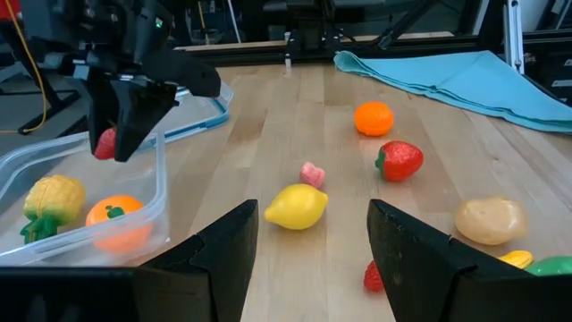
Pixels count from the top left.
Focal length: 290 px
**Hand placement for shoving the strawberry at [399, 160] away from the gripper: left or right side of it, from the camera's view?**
left

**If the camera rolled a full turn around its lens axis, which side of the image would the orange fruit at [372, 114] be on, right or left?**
right

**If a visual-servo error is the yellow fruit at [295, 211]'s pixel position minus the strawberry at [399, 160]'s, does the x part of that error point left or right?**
left

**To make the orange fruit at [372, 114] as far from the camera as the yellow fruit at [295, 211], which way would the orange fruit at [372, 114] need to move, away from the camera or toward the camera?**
toward the camera

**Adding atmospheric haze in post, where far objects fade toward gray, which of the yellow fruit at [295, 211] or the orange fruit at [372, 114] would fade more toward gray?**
the orange fruit

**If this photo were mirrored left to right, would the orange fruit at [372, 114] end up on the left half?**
yes

